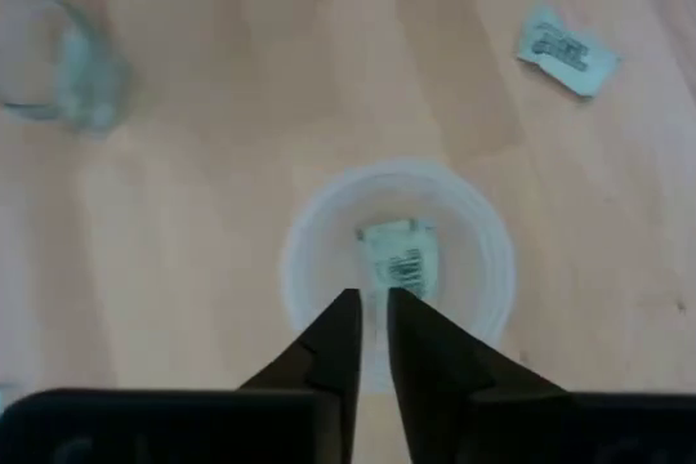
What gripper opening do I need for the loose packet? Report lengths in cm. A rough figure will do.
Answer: 3 cm
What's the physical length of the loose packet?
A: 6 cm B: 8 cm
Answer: A
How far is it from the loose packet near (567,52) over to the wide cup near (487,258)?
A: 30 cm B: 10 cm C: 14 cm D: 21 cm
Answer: C
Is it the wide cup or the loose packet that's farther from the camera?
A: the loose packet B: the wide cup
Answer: A
